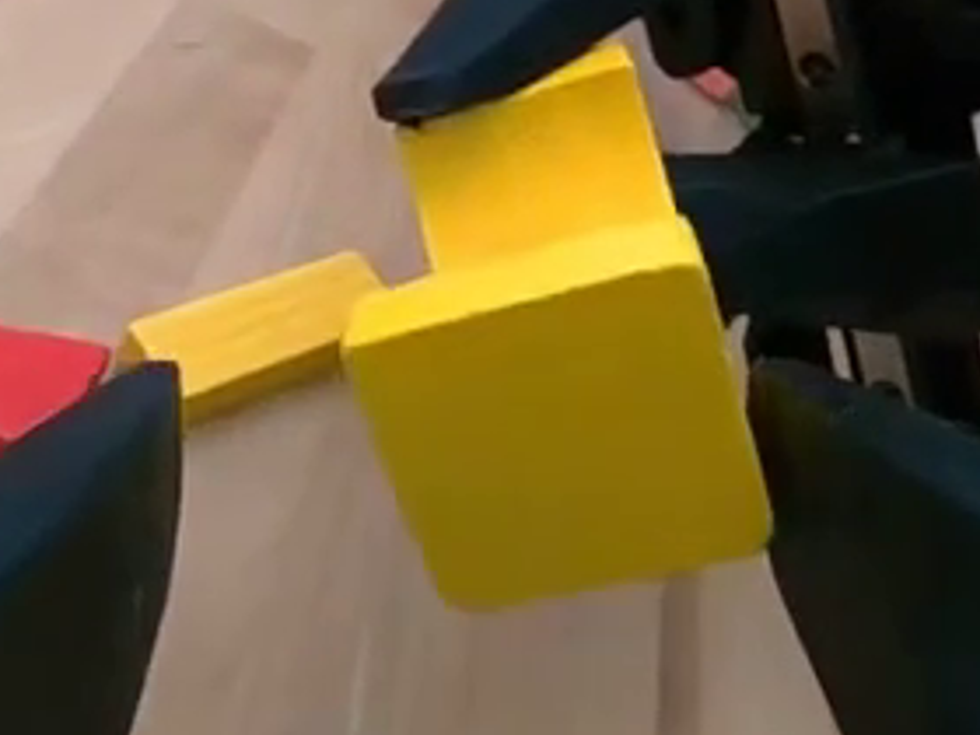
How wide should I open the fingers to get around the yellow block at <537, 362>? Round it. Somewhere near 3 centimeters.
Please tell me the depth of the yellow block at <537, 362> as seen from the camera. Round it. Estimated at 9 centimeters.
